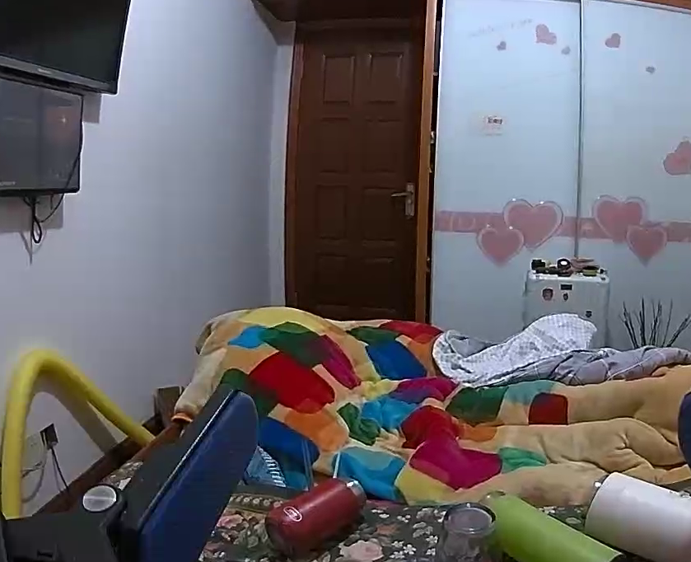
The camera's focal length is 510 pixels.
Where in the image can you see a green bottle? (x=554, y=545)
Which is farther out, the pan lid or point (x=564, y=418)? not in this picture
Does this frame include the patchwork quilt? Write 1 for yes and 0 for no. 1
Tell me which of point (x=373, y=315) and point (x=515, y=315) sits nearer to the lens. point (x=515, y=315)
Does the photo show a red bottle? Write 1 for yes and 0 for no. 1
